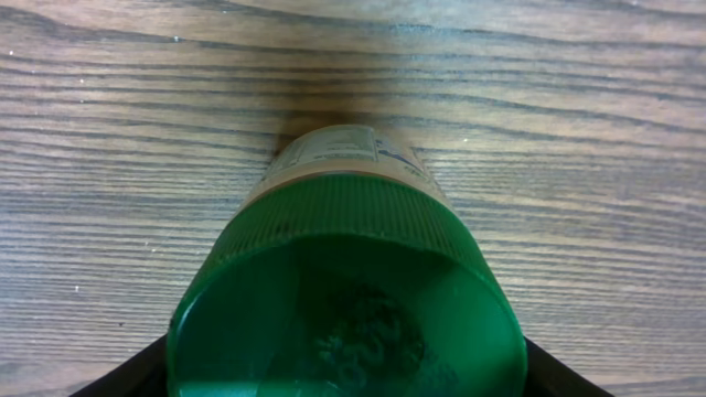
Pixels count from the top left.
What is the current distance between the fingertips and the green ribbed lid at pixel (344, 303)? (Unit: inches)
1.5 in.
